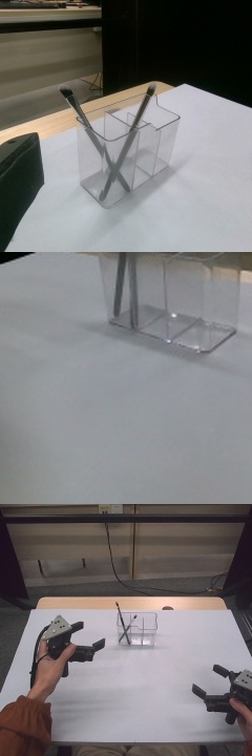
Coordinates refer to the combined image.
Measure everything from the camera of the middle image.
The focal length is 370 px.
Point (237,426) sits 0.243 meters from the camera.
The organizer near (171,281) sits 0.308 meters from the camera.
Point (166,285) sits 0.313 meters from the camera.
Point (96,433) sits 0.254 meters from the camera.
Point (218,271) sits 0.293 meters from the camera.
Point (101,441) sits 0.246 meters from the camera.
